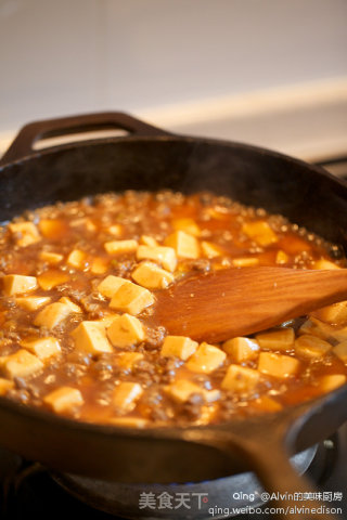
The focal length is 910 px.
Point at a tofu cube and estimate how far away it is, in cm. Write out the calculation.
Pixel: (189, 390)
Endpoints: (165, 388), (219, 395)
Apparent span = sqrt((219 - 165)^2 + (395 - 388)^2) = 54 px
True span ≈ 3.0 cm
Depth = focal length * true span / apparent span = 910 * 3.0 / 54 = 50.6 cm
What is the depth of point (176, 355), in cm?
52.2
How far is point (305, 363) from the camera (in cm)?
53.3
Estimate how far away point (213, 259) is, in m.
0.63
